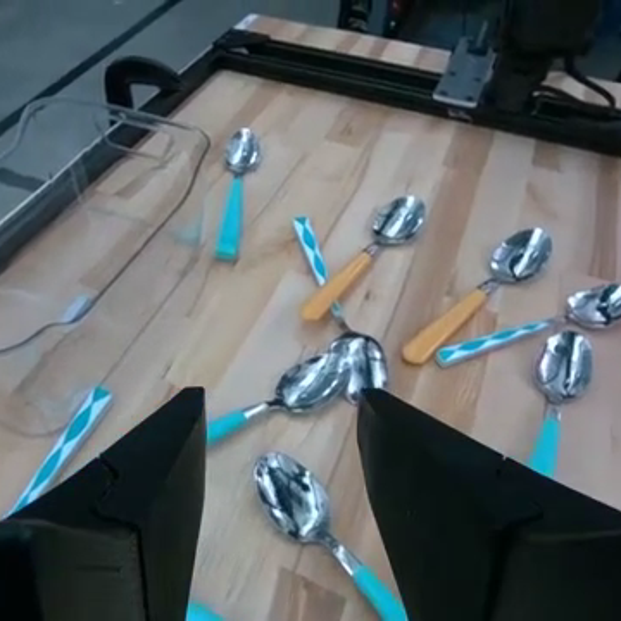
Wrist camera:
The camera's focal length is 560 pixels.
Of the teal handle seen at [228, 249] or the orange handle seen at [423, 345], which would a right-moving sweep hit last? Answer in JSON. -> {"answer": "the orange handle"}
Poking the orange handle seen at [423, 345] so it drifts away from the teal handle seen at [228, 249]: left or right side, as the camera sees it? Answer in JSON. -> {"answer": "left"}
